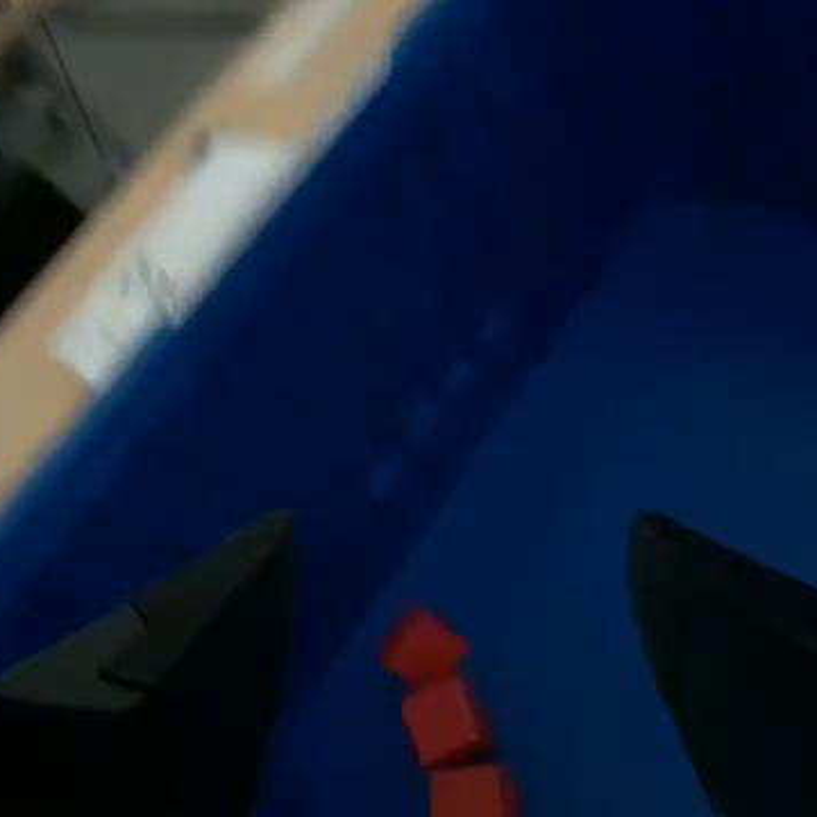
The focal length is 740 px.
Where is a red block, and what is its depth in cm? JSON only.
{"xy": [450, 738], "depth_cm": 31.4}
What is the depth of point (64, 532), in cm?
23.9
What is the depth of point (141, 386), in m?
0.24
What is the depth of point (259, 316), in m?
0.27
